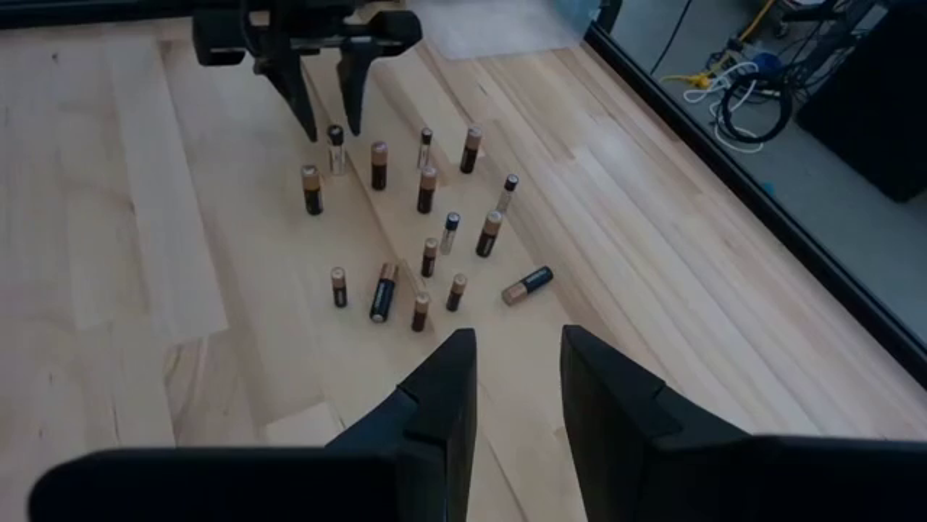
sideways offset of the copper-topped battery at <474, 135> from fingertips: 0.4 cm left
distance, fingertips to the copper battery at <494, 218>: 27.8 cm
in-hand camera vertical offset from the gripper axis to the copper-topped battery at <474, 135>: 1.5 cm up
